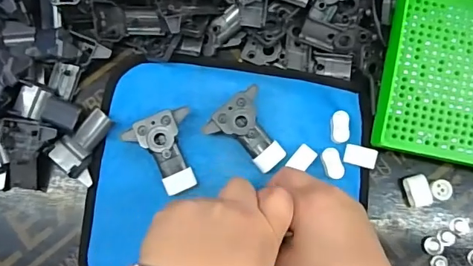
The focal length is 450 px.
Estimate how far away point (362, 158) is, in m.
0.371
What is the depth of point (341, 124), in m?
0.368
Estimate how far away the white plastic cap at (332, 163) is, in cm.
36.9
